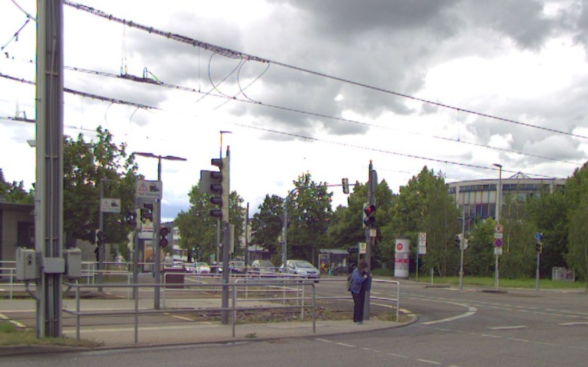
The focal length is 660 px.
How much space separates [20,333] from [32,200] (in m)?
2.16

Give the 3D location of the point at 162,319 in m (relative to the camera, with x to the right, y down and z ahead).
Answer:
(-3.00, 2.96, 14.65)

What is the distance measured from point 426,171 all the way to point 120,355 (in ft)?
189

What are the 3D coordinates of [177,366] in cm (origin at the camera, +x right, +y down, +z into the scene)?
(-157, 235, 858)

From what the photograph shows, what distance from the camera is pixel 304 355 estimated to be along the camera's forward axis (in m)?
9.89

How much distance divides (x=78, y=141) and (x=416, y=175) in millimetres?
52904

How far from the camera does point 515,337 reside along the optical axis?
42.1ft

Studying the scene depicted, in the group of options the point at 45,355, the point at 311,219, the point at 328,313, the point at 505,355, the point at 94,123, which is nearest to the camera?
the point at 45,355

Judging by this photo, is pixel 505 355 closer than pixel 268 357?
No

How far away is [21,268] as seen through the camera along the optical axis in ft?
34.6

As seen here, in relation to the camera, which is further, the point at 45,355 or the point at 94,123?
the point at 94,123

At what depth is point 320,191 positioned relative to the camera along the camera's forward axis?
7915 centimetres

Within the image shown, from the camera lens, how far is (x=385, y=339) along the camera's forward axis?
1208 centimetres

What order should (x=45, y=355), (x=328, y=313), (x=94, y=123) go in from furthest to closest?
(x=94, y=123) > (x=328, y=313) > (x=45, y=355)

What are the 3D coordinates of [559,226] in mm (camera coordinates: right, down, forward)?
(25396, 4123, 64742)

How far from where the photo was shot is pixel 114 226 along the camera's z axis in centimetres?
3275

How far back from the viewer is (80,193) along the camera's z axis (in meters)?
30.5

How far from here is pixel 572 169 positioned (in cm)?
6987

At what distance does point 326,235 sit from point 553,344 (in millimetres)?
64539

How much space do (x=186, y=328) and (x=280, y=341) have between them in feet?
7.48

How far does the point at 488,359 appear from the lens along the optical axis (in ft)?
32.5

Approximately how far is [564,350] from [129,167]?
83.9 ft

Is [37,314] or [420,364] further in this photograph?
[37,314]
